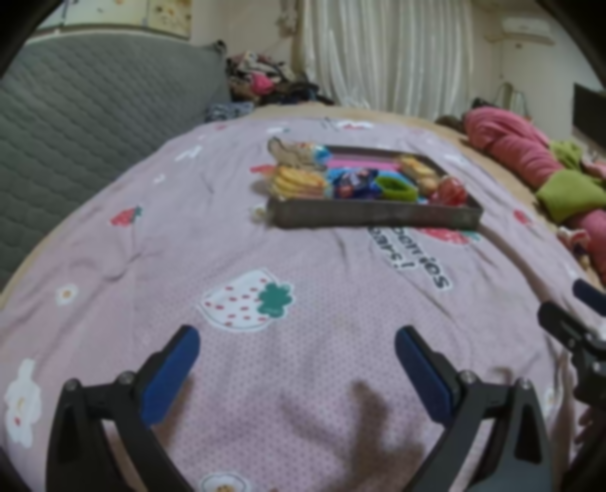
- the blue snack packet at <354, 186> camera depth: 28.6 centimetres
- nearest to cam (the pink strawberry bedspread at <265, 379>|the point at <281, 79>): The pink strawberry bedspread at <265, 379>
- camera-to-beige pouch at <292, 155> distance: 30.1 centimetres
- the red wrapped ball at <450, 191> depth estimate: 27.7 centimetres
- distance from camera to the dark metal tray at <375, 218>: 27.3 centimetres
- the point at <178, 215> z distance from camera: 27.8 centimetres
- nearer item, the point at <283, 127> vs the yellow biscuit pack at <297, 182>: The yellow biscuit pack at <297, 182>
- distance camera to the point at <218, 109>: 100.8 centimetres
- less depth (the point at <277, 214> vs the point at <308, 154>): The point at <277, 214>
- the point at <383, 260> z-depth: 22.4 centimetres
